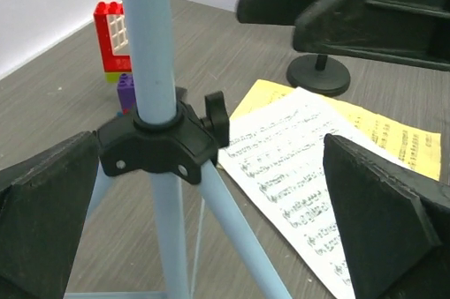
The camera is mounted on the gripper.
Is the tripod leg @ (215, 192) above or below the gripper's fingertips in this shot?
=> In the shot, the tripod leg @ (215, 192) is below the gripper's fingertips.
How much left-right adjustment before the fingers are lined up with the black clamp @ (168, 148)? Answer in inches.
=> My estimate is 0.8 inches to the left.
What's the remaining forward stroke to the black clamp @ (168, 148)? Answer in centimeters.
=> I'd say 1.8 centimeters.
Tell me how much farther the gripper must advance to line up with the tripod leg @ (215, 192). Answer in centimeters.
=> 0.5 centimeters from the fingertips.
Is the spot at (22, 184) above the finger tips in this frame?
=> No.
